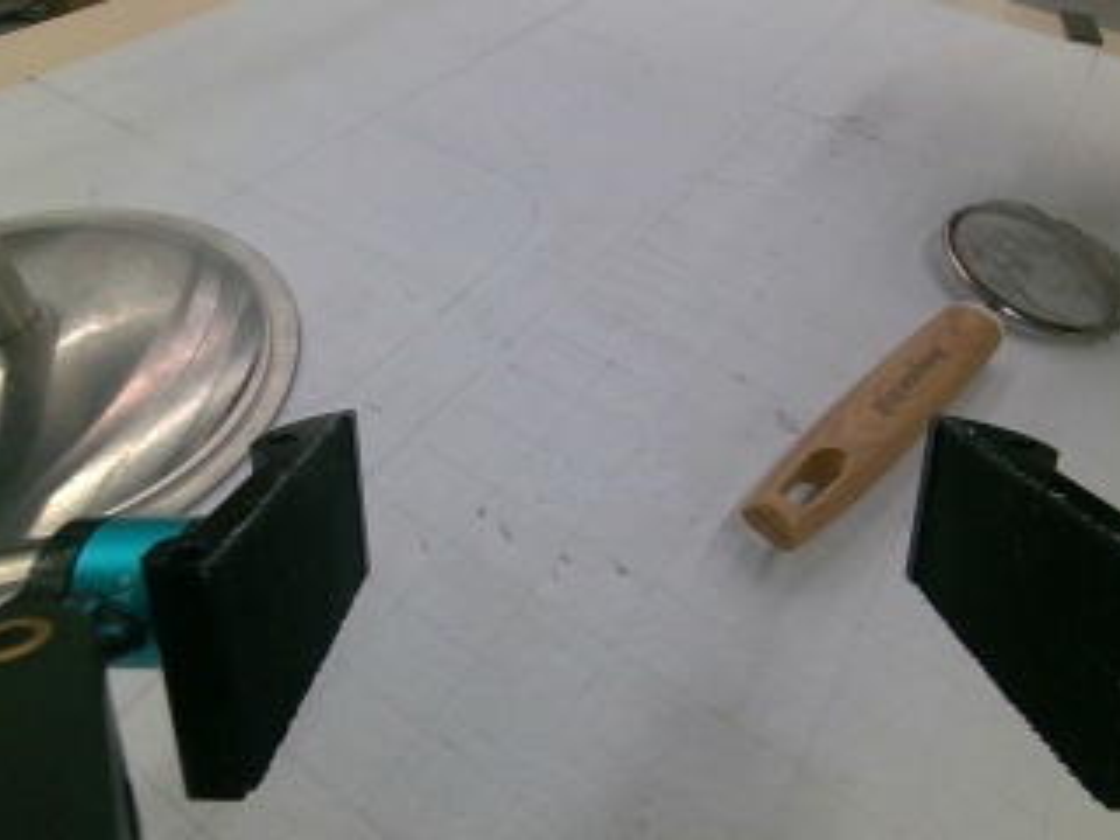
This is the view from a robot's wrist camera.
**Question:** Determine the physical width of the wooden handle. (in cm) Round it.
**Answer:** about 2 cm

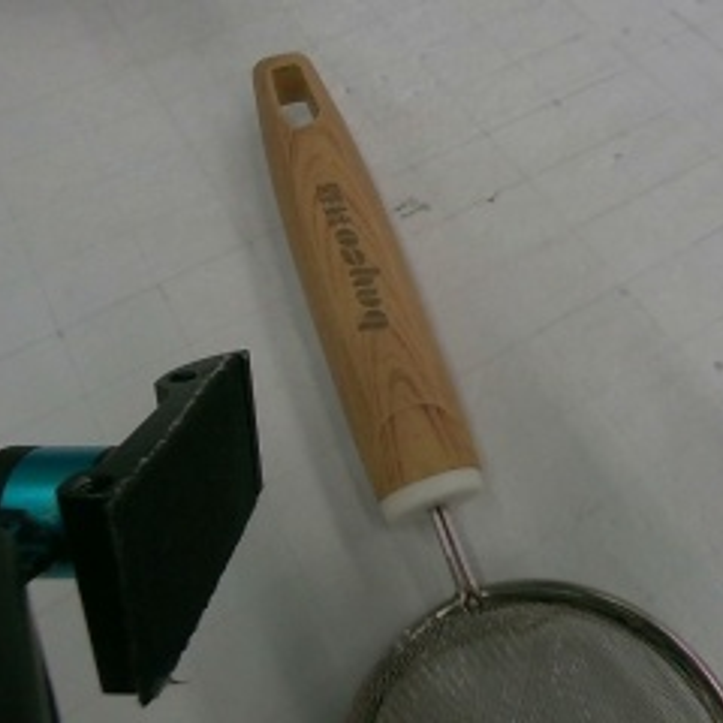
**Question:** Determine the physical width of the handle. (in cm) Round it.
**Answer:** about 2 cm

